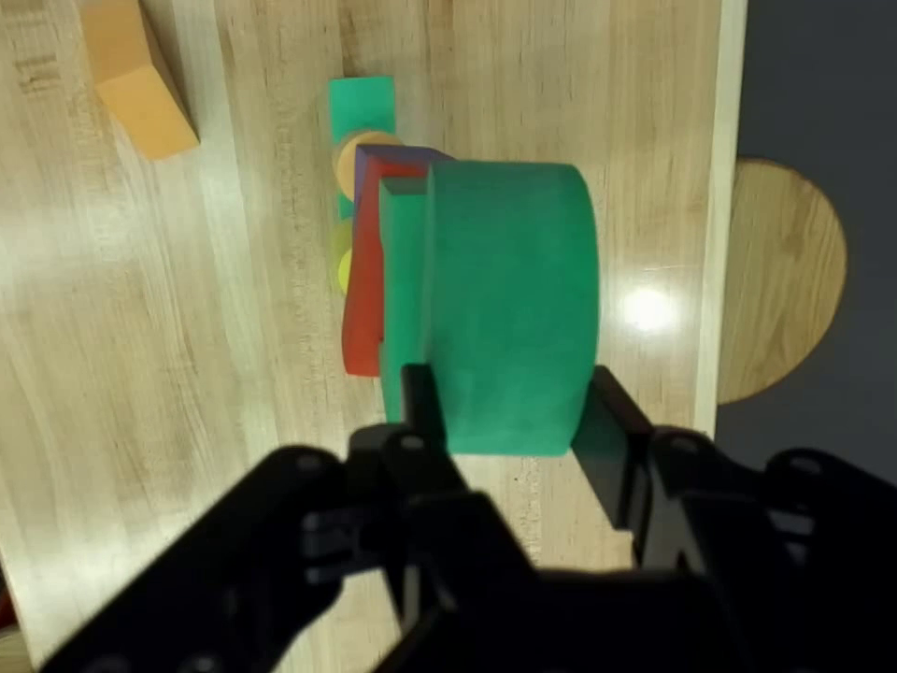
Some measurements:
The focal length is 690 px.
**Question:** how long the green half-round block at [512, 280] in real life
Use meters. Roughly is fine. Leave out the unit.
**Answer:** 0.07

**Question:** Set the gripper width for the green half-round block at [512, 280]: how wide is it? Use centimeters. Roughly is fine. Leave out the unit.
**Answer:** 4

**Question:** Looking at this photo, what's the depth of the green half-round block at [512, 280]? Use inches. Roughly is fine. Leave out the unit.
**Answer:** 6

